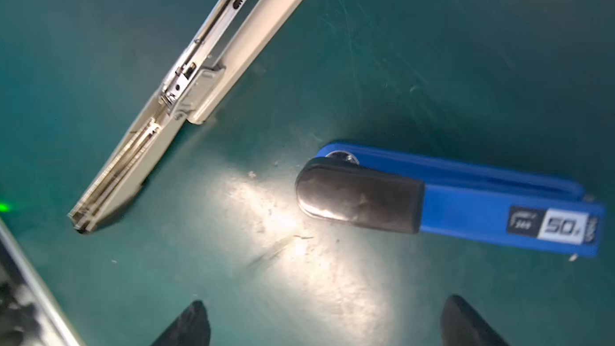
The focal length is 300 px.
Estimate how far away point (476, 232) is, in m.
0.14
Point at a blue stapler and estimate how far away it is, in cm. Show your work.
Position in the image: (359, 185)
Edge pixels: (298, 175), (602, 225)
Size in pixels = sqrt((602 - 298)^2 + (225 - 175)^2) = 308 px
Physical size: about 13.7 cm
Distance = focal length * physical size / size in pixels = 300 * 13.7 / 308 = 13.3 cm
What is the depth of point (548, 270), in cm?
16.9
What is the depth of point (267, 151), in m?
0.22
